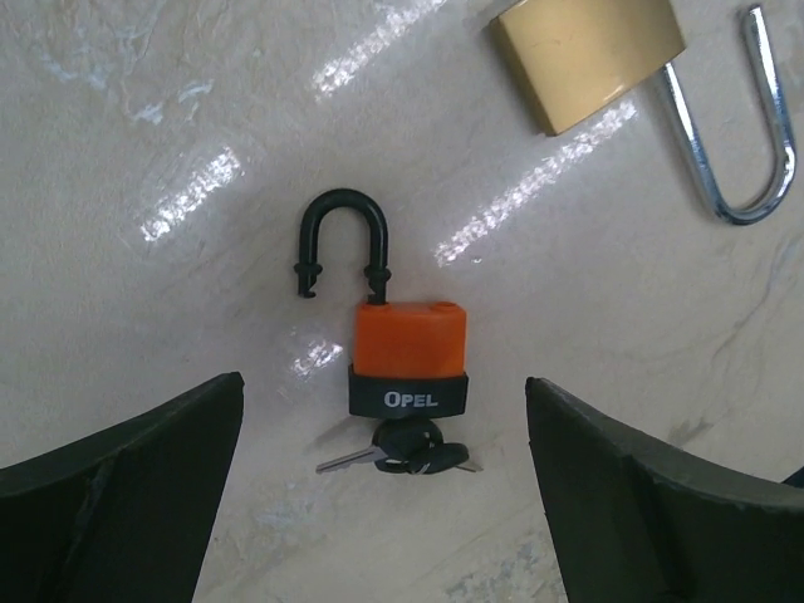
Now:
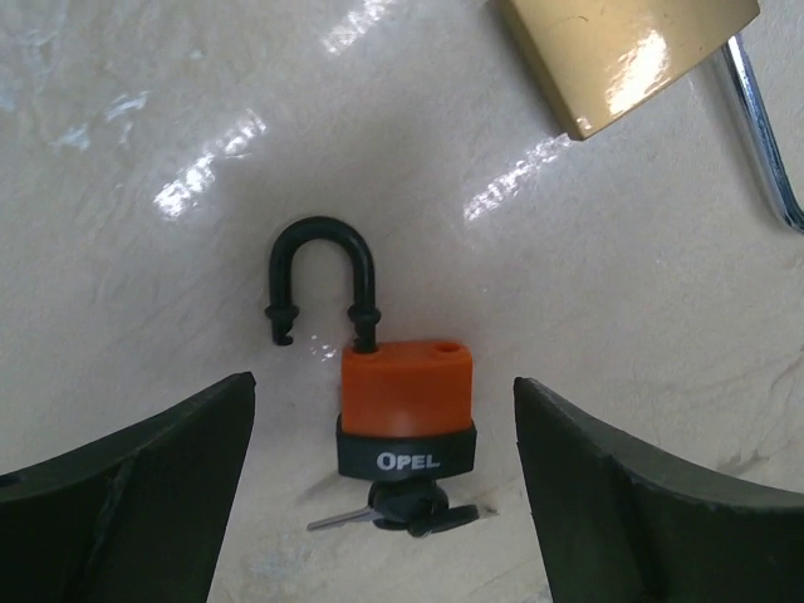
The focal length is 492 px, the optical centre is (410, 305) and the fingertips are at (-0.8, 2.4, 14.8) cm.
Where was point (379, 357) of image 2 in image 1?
[389, 309]
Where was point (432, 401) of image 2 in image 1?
[433, 347]
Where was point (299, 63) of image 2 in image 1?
[336, 65]
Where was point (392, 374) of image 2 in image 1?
[400, 323]
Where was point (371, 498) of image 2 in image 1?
[375, 438]
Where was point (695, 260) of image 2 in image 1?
[646, 244]
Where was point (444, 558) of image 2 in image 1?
[433, 513]
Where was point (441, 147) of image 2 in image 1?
[444, 138]
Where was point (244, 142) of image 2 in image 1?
[288, 125]
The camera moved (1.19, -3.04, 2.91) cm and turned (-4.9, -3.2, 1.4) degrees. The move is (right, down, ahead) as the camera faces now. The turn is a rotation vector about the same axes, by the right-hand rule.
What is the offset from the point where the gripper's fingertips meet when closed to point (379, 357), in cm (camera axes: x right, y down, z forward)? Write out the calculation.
Match in image 1: (389, 309)
Lens distortion: small
Corrected for the turn = (389, 309) rotated by (4.9, 3.2, -1.4) degrees = (416, 267)
Shift in y = 267 − 357 = -90 px
Pixels from centre = 267 − 305 = -38 px
Depth = (focal length × move down − pixels from centre × move ahead) ÷ shift = (492 × (-3.04) − (-38) × 2.91) ÷ (-90) = (-1495.68 − (-110.58)) ÷ (-90) = -1385.1 ÷ (-90) = 15.4 cm
Right of the camera = (x − centre x) × depth ÷ focal length = (379 − 410) × 15.4 ÷ 492 = -1.0 cm
Down from the camera = (y − centre y) × depth ÷ focal length = (357 − 305) × 15.4 ÷ 492 = 1.6 cm
From the fingertips = (right, down, depth) − fingertips = (-1.0, 1.6, 15.4) − (-0.8, 2.4, 14.8) = (-0.2, -0.8, 0.6) cm
Would closing now pinch that exact spot? maybe
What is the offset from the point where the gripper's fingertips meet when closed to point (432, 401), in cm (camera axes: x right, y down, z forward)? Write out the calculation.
Match in image 1: (433, 347)
Lens distortion: small
Corrected for the turn = (433, 347) rotated by (4.9, 3.2, -1.4) degrees = (461, 304)
Shift in y = 304 − 401 = -97 px
Pixels from centre = 304 − 305 = -1 px
Depth = (focal length × move down − pixels from centre × move ahead) ÷ shift = (492 × (-3.04) − (-1) × 2.91) ÷ (-97) = (-1495.68 − (-2.91)) ÷ (-97) = -1492.77 ÷ (-97) = 15.4 cm
Right of the camera = (x − centre x) × depth ÷ focal length = (432 − 410) × 15.4 ÷ 492 = 0.7 cm
Down from the camera = (y − centre y) × depth ÷ focal length = (401 − 305) × 15.4 ÷ 492 = 3.0 cm
From the fingertips = (right, down, depth) − fingertips = (0.7, 3.0, 15.4) − (-0.8, 2.4, 14.8) = (1.5, 0.6, 0.6) cm
Would closing now pinch that exact spot? yes
